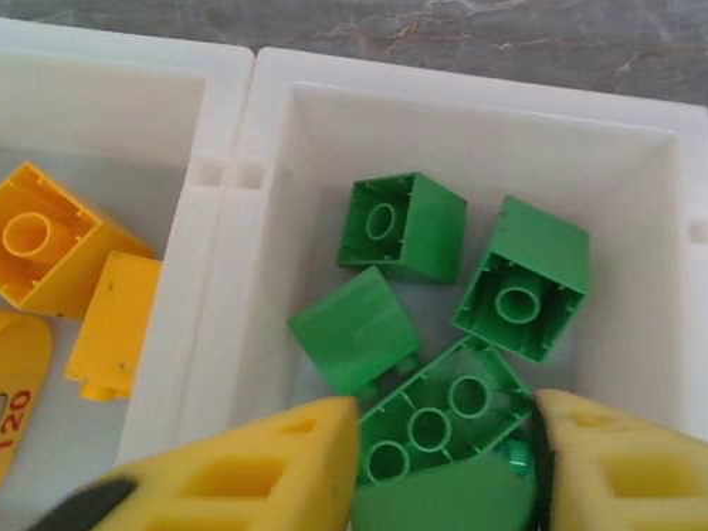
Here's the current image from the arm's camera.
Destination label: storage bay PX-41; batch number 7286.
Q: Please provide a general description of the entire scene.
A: Two white containers stand side by side on a grey, veined surface. The one on the right holds several green toy bricks, while the one on the left holds yellow-orange pieces, including one with red markings. The yellow jaws of a gripper reach in from the bottom of the view, with a green piece between them.
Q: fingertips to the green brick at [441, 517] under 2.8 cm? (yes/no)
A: yes
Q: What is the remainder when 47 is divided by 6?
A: 5
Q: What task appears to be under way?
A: A gripper appears to be sorting toy bricks into containers by colour.
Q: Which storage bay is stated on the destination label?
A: PX-41
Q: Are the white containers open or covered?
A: Open
